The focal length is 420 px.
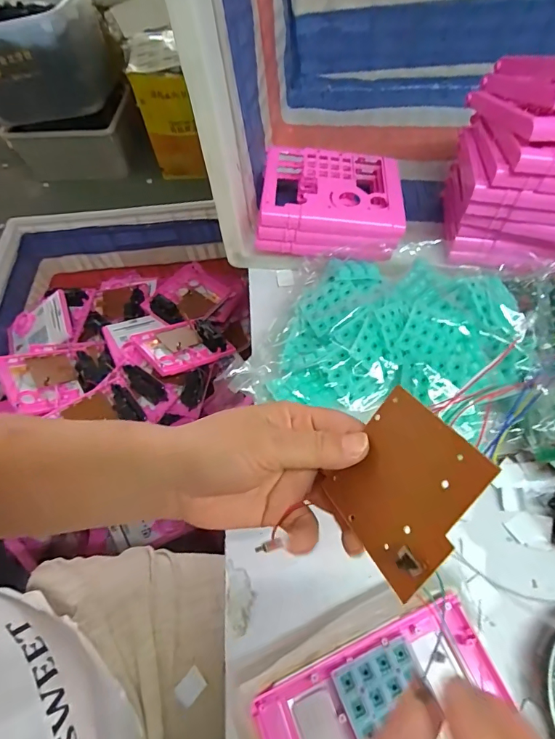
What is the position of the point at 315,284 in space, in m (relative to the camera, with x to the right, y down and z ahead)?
(0.042, -0.094, 0.451)

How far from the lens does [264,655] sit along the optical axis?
333mm

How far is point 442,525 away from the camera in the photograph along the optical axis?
18.1 centimetres

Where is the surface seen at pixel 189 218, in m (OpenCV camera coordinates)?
(-0.212, -0.365, 0.997)

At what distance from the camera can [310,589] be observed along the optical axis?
0.36 meters

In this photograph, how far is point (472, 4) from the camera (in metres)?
0.59

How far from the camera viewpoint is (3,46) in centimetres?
130.2

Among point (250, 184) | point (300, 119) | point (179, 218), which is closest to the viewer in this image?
point (250, 184)

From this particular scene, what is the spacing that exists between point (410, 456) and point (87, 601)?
0.38 metres

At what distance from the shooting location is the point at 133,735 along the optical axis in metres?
0.32

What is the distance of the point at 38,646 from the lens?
239 mm

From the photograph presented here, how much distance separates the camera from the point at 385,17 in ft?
2.04

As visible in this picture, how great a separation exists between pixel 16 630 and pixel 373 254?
0.45 meters

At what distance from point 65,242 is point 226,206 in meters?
0.76

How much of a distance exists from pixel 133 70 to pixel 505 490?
1566 mm

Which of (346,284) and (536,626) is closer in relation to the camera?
(536,626)

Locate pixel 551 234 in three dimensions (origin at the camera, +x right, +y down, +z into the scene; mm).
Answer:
(288, -142, 429)

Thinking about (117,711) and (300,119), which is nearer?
(117,711)

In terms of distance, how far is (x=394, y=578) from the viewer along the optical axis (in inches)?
7.45

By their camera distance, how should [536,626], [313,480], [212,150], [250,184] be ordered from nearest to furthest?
[313,480], [536,626], [212,150], [250,184]

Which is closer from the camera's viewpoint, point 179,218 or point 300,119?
point 300,119

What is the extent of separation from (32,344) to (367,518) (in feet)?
2.78

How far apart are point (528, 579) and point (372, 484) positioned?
24.2cm
